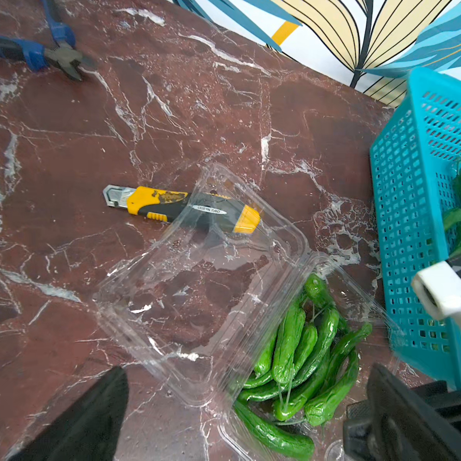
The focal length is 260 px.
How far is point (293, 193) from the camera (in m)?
0.334
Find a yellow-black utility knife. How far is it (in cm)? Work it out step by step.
Position in the image: (156, 204)
Endpoints: (103, 193), (260, 219)
Apparent size = sqrt((260 - 103)^2 + (219 - 193)^2) = 159 px
Actual size ≈ 16.1 cm
Distance from the camera = focal length * actual size / apparent size = 260 * 16.1 / 159 = 26.3 cm
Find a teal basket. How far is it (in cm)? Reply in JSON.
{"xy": [450, 122], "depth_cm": 36.8}
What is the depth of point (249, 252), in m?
0.294
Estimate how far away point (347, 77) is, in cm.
43.7
